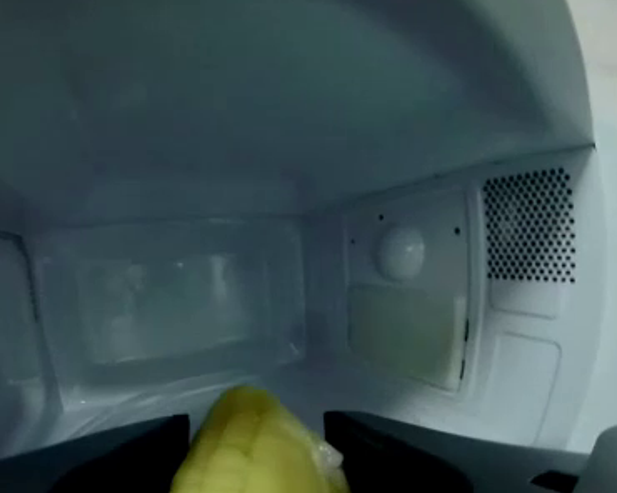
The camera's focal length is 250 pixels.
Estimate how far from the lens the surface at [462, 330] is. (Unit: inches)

5.7 inches

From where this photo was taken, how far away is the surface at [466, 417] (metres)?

0.132 metres

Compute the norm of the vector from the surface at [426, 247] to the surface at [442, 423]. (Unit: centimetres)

12.3 centimetres

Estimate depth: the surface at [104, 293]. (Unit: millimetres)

181 millimetres

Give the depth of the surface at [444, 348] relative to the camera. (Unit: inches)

6.1 inches

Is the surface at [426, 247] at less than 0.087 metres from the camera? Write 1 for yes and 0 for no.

0

